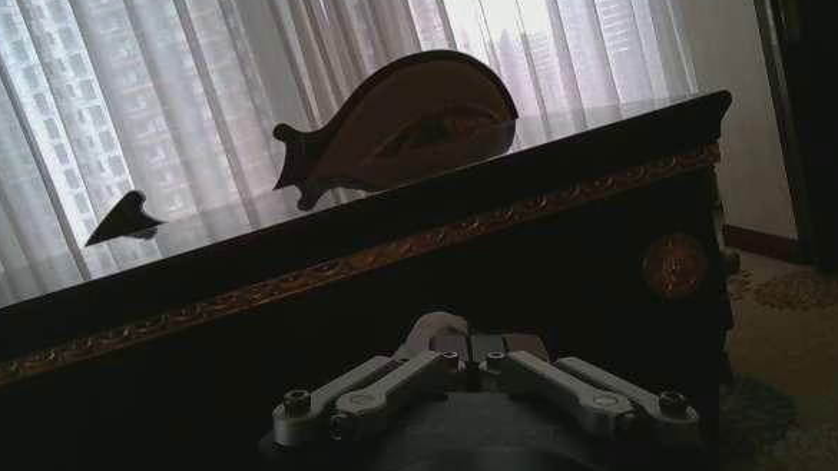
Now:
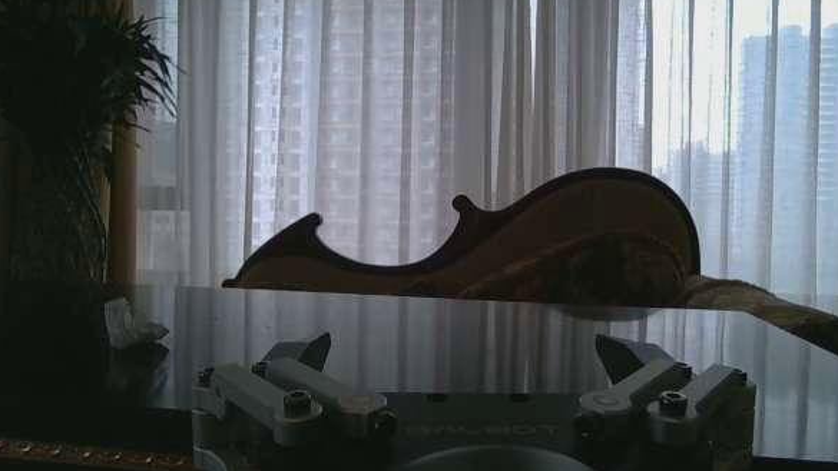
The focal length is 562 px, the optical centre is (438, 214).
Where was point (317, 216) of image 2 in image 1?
[137, 194]
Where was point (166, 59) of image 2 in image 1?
out of view
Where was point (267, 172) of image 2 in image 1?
[64, 165]
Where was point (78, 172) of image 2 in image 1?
out of view
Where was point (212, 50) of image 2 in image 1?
out of view
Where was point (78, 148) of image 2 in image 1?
out of view
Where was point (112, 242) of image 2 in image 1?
out of view
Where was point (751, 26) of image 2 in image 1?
out of view
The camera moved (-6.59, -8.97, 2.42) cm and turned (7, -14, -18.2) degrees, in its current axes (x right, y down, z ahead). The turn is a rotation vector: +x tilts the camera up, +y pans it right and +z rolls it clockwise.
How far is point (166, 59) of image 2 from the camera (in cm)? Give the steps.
Match in image 1: out of view, so can't triangulate
Depth ≈ 219.9 cm
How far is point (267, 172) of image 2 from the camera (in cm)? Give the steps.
Match in image 1: (64, 165)
Lens distortion: small
With the camera's turn undone = (64, 165) rotated by (-7, 14, 18.2) degrees = (257, 154)
Shift in y = 154 − 172 = -18 px
Pixels from centre = 154 − 214 = -60 px
Depth = (focal length × move down − pixels from centre × move ahead) ÷ shift = (562 × (-8.97) − (-60) × 2.42) ÷ (-18) = (-5041.14 − (-145.2)) ÷ (-18) = -4895.94 ÷ (-18) = 272.0 cm
